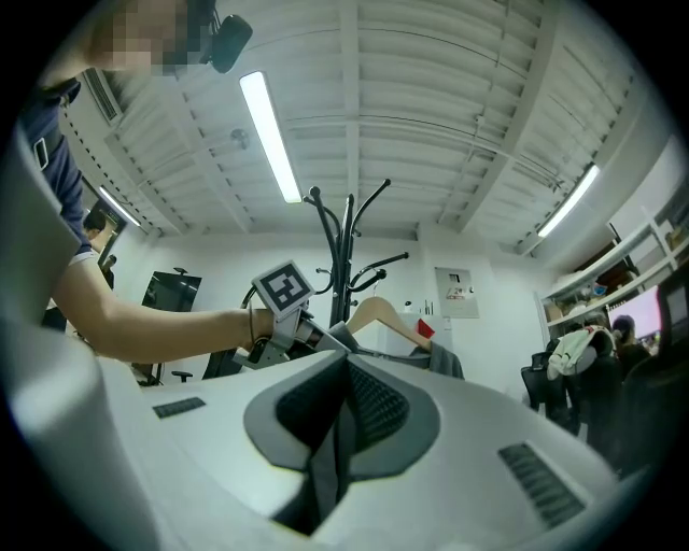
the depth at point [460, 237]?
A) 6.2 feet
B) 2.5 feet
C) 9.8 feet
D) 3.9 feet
A)
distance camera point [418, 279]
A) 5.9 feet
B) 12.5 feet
A)
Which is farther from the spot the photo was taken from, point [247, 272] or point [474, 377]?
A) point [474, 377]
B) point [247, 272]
B)
